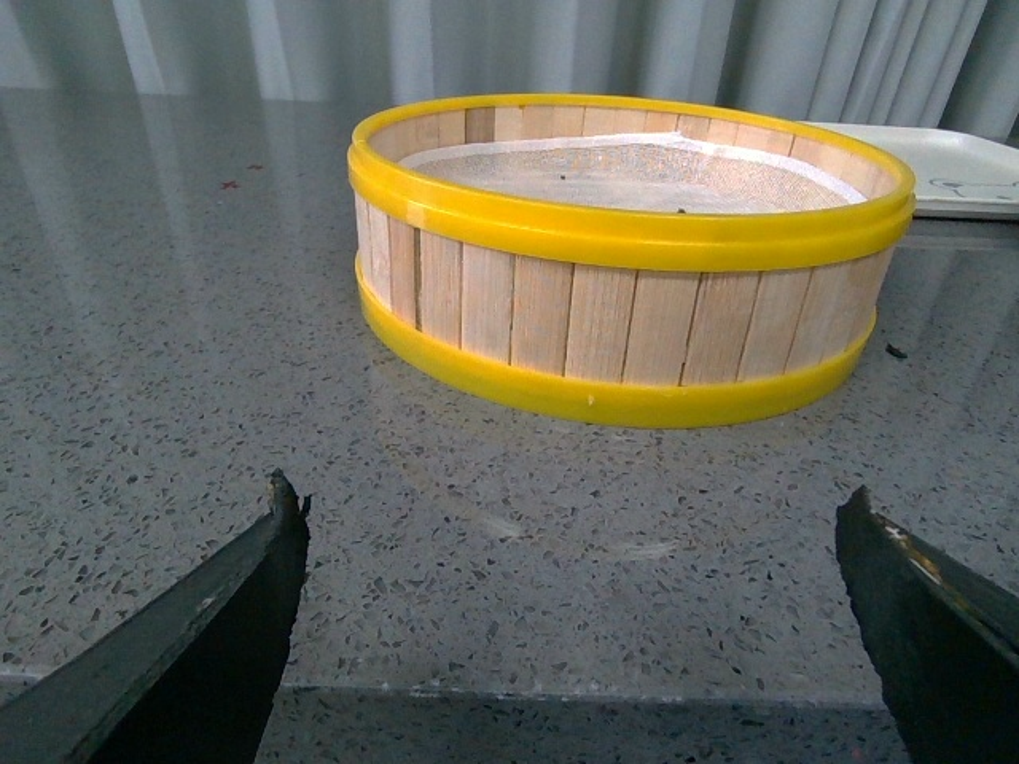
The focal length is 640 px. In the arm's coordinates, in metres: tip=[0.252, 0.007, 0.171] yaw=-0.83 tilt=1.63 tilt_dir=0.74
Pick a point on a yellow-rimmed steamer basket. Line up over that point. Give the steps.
Yellow-rimmed steamer basket: at (589, 314)
Where the gripper would land: (548, 712)
Offset right in the picture ≈ 0.015 m
Offset up in the picture ≈ 0.092 m
Picture right, in the arm's axes = (cos(yaw), sin(yaw)) = (cos(-0.83), sin(-0.83)) = (0.675, -0.738)
Picture up, in the arm's axes = (-sin(yaw), cos(yaw)) = (0.738, 0.675)
Move = offset right × picture right + offset up × picture up = 0.015 × (0.675, -0.738) + 0.092 × (0.738, 0.675) = (0.078, 0.051) m
Target = tip + move = (0.252, 0.007) + (0.078, 0.051) = (0.330, 0.058) m
Length of the move = √(0.078² + 0.051²) = 0.093 m
Already lined up (within 0.02 m)? 0.093 ≥ 0.02, so no
